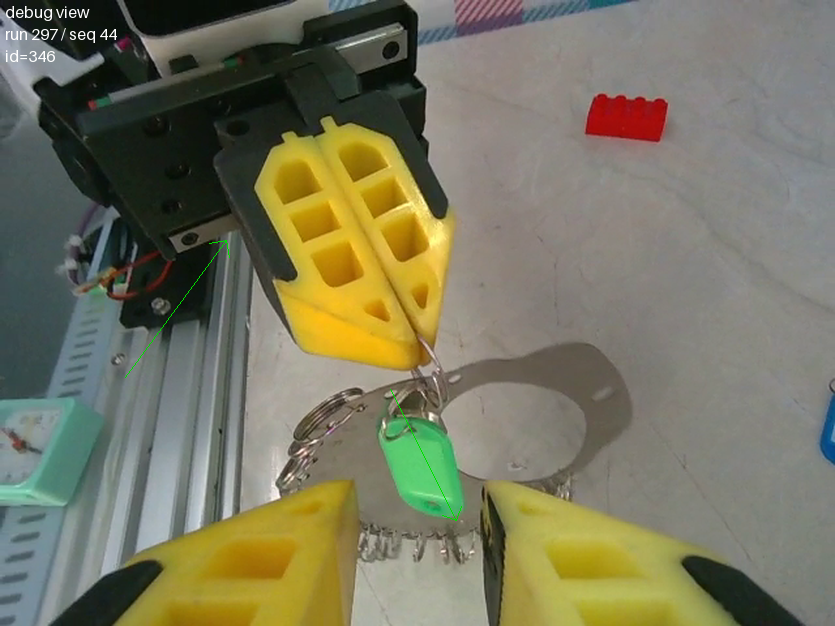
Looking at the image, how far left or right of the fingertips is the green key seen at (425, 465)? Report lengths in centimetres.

Right: 0.2 centimetres

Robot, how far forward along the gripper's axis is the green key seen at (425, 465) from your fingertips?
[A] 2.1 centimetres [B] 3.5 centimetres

[B]

